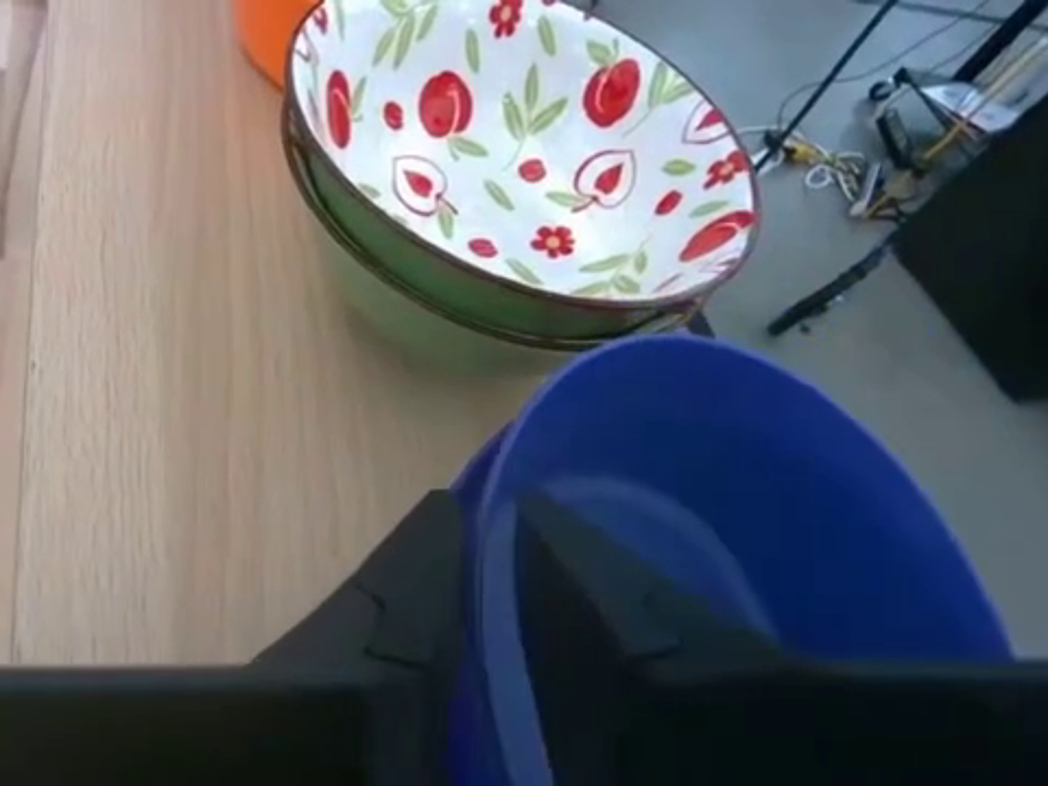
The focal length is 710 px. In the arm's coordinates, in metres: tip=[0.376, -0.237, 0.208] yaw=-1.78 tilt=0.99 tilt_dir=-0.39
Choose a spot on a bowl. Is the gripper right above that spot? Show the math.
Bowl: at (529, 164)
Going straight down, the gripper lands at: (398, 641)
Error right in the picture ≈ 0.032 m
Error up in the picture ≈ 0.142 m
Picture right, in the arm's axes = (cos(yaw), sin(yaw)) = (cos(-1.78), sin(-1.78)) = (-0.208, -0.978)
Picture up, in the arm's axes = (-sin(yaw), cos(yaw)) = (0.978, -0.208)
Move = error right × picture right + error up × picture up = 0.032 × (-0.208, -0.978) + 0.142 × (0.978, -0.208) = (0.132, -0.061) m
New position = tip + move = (0.376, -0.237) + (0.132, -0.061) = (0.508, -0.298) m
Distance to move = √(0.132² + (-0.061)²) = 0.145 m
Lined up (within 0.02 m)? 0.145 ≥ 0.02, so no
